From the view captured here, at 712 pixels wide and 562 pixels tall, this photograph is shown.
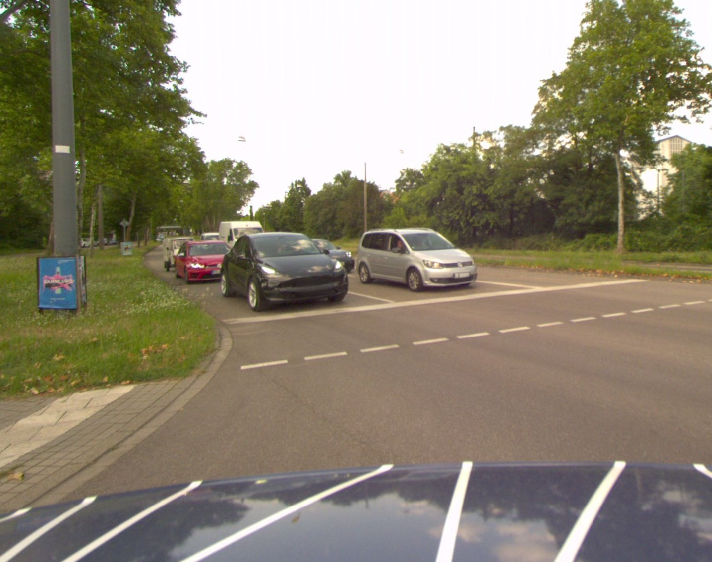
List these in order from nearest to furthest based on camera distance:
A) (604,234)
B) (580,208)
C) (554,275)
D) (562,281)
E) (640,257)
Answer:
(562,281), (554,275), (640,257), (580,208), (604,234)

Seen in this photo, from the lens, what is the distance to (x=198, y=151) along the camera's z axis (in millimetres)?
42608

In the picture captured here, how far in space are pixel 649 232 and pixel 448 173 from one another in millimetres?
14843

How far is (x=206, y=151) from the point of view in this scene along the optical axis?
39.0m

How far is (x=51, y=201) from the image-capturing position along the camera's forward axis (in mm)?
8970

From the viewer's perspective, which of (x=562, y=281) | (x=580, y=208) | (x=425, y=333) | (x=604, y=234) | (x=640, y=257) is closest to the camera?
(x=425, y=333)

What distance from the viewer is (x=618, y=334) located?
20.5ft

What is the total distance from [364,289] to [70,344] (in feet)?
24.7

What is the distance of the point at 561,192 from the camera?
2720 cm

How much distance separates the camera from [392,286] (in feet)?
45.4

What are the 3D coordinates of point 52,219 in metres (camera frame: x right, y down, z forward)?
(-4.86, -1.10, 9.03)

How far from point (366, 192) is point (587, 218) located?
41661 millimetres

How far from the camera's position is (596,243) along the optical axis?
2592 centimetres

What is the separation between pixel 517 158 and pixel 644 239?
9.45 m

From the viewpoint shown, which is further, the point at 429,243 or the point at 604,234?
the point at 604,234

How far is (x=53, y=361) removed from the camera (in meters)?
6.86

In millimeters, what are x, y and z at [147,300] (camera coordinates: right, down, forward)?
(-4398, 356, 11679)

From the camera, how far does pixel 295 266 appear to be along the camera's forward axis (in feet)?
33.7

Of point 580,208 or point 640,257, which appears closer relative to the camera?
point 640,257

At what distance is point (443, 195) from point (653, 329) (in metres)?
30.4

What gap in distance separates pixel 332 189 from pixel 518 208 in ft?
155

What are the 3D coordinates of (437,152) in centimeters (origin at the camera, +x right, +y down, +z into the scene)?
(689, -1054, 3606)

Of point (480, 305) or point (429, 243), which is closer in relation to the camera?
point (480, 305)
